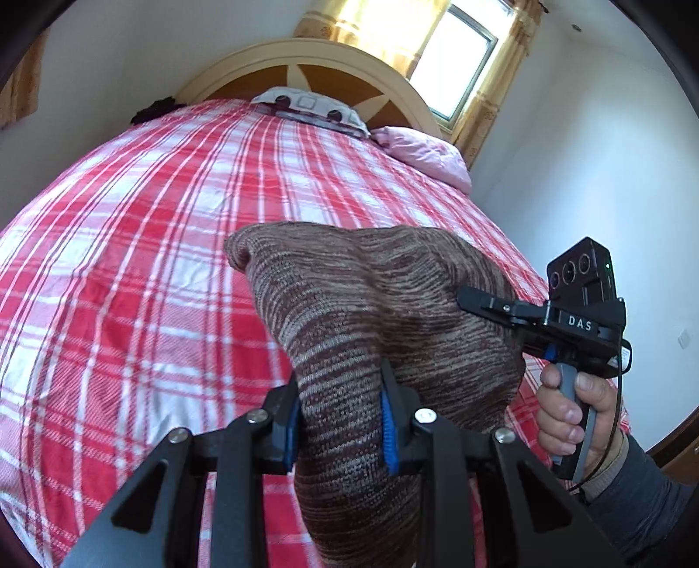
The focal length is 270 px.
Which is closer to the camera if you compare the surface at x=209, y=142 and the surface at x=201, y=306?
The closer one is the surface at x=201, y=306.
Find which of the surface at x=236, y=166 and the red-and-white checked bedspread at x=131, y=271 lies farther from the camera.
I'd go with the surface at x=236, y=166.
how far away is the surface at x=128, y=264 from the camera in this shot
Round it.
Approximately 21 centimeters.
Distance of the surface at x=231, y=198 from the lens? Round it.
Roughly 37 centimeters from the viewpoint.
